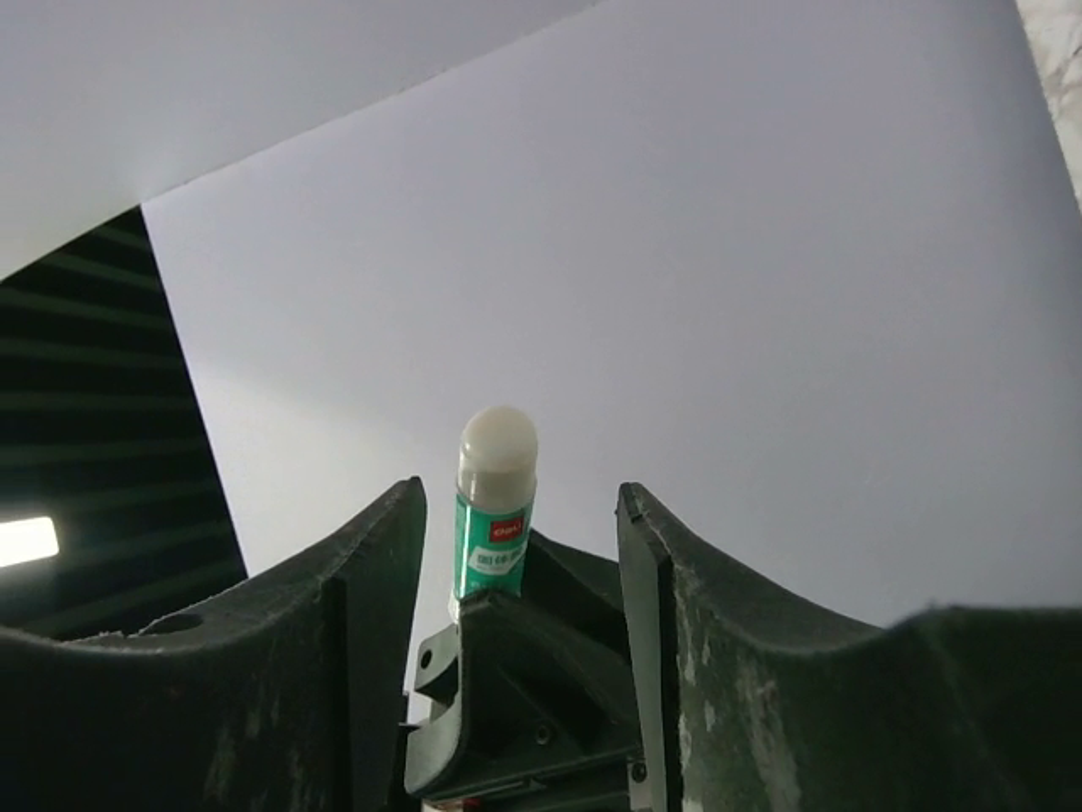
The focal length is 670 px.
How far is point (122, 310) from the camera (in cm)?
253.0
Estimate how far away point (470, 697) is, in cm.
20.6
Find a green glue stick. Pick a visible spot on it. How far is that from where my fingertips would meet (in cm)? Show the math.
Where the fingertips would meet: at (520, 497), depth ≈ 14.9 cm
Green glue stick: at (497, 455), depth ≈ 15.4 cm
Forward = object depth - fingertip depth = 15.4 - 14.9 = 0.5 cm
Right of the fingertips ≈ -0.5 cm
Down from the fingertips ≈ -0.9 cm
Total distance = √(forward² + right² + down²) = √(0.5² + (-0.5)² + (-0.9)²) = 1.1 cm
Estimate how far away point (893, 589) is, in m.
0.645
